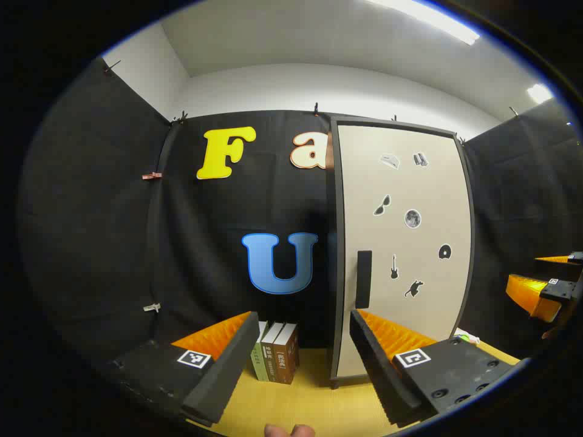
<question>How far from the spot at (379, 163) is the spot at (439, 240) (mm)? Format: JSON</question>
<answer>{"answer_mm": 255}</answer>
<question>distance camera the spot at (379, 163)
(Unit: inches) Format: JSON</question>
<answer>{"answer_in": 15.7}</answer>
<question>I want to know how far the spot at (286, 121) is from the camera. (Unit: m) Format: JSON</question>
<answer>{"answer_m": 0.916}</answer>
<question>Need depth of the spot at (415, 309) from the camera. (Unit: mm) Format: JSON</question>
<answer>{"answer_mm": 353}</answer>
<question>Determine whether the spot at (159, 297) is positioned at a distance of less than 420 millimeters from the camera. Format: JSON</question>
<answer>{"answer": false}</answer>
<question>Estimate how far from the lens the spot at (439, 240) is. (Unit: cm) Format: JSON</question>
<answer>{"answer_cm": 35.8}</answer>
